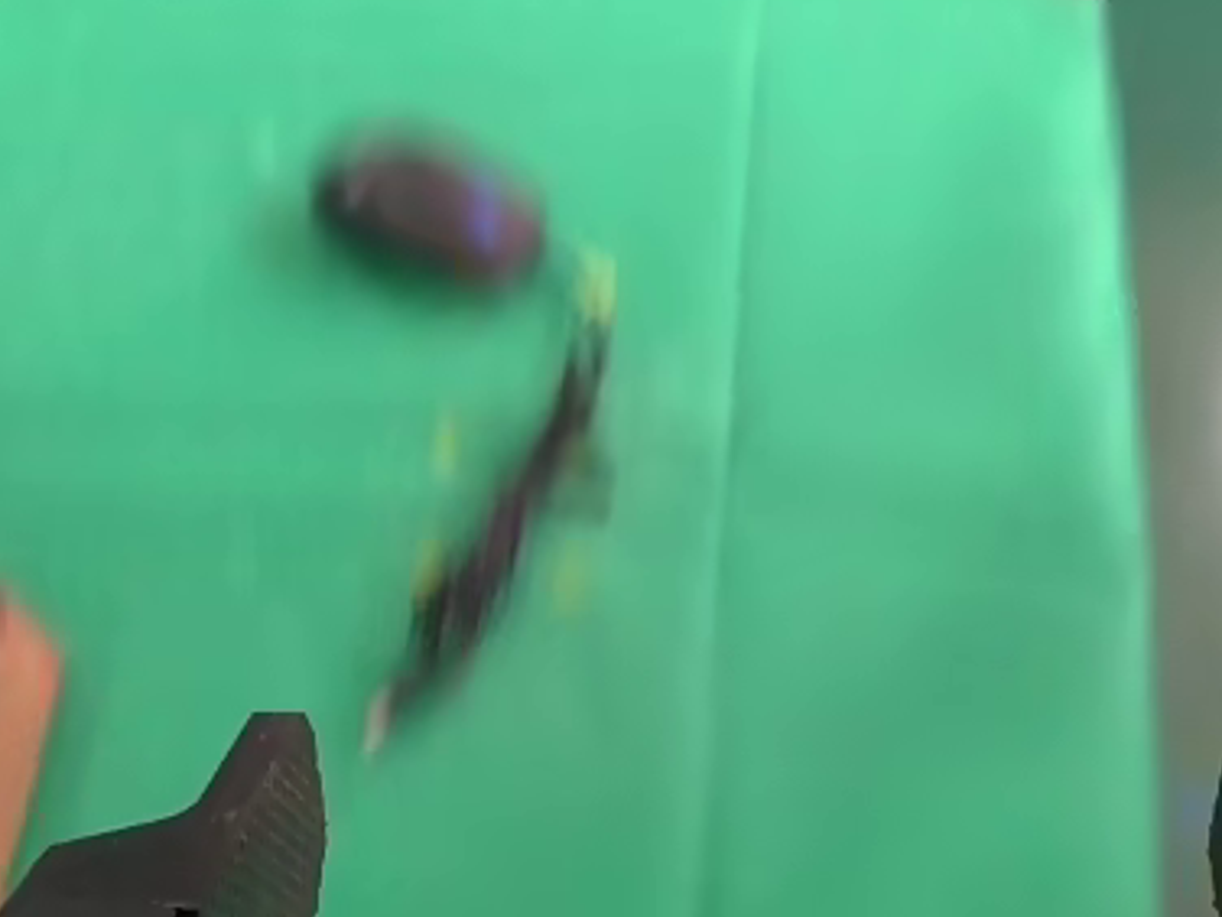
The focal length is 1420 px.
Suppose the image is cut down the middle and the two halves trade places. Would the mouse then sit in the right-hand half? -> Yes
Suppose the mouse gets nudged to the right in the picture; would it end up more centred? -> Yes
